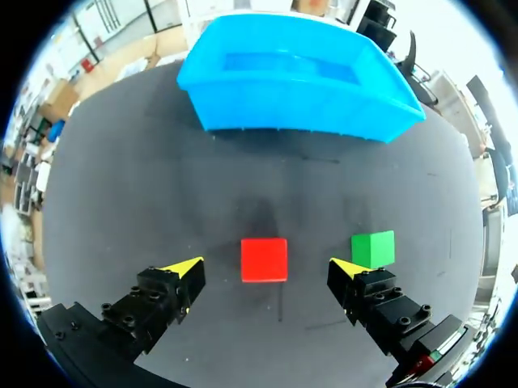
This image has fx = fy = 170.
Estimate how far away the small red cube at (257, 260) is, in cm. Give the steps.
True size ~ 3.1 cm
Edge pixels: (240, 260), (287, 260)
Apparent size = 287 - 240 = 47 px
Depth = focal length * true size / apparent size = 170 * 3.1 / 47 = 11.2 cm
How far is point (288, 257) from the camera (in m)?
0.134
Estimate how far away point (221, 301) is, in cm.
12.1
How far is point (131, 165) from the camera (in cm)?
13.8
